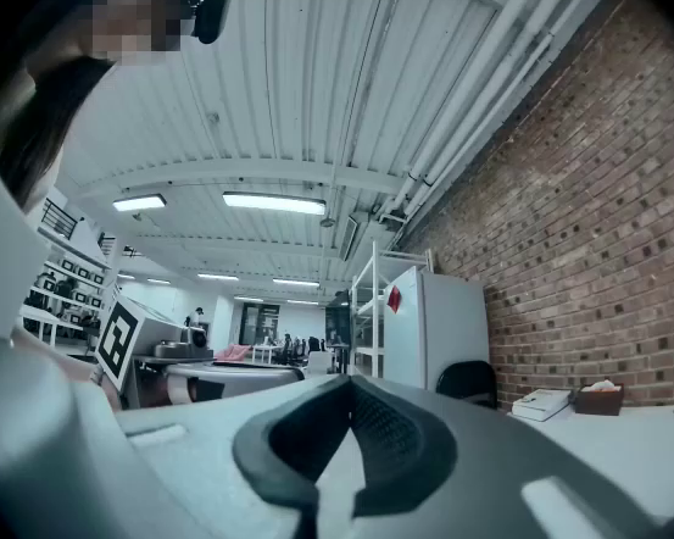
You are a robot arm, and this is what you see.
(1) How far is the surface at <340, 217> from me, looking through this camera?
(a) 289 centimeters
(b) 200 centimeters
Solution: (a) 289 centimeters
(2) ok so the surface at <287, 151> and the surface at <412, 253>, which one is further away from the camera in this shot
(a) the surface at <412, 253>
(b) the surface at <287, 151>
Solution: (a) the surface at <412, 253>
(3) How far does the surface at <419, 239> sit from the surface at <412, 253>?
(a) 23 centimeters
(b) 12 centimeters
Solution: (a) 23 centimeters
